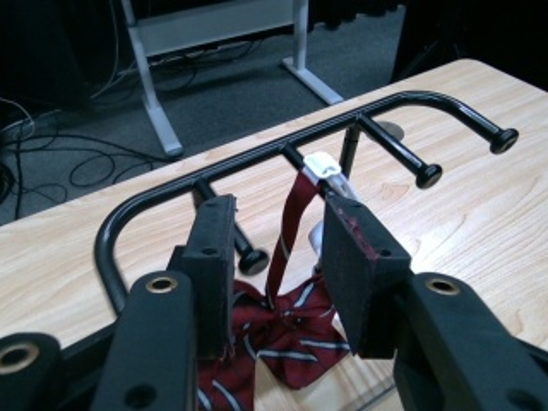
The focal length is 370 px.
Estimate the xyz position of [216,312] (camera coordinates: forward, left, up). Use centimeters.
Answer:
(7.6, 1.2, -2.2)

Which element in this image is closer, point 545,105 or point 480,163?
point 480,163

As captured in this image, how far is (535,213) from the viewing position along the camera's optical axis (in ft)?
1.310

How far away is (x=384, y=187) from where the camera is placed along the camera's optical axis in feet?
1.393

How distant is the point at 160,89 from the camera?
178.1 cm

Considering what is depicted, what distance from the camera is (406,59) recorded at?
1527 mm

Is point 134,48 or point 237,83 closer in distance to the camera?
point 134,48

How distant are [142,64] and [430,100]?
1.518 m

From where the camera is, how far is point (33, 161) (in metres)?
1.422

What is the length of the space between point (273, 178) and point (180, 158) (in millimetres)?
1071

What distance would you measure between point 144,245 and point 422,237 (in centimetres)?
27.7

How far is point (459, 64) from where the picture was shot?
0.605 m

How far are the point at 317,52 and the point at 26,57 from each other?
139.7 cm

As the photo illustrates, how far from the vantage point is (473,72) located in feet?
1.930

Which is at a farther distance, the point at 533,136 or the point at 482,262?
the point at 533,136

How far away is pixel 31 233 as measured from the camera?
1.237 feet

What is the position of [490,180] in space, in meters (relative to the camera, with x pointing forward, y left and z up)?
(0.431, -0.239, 0.027)
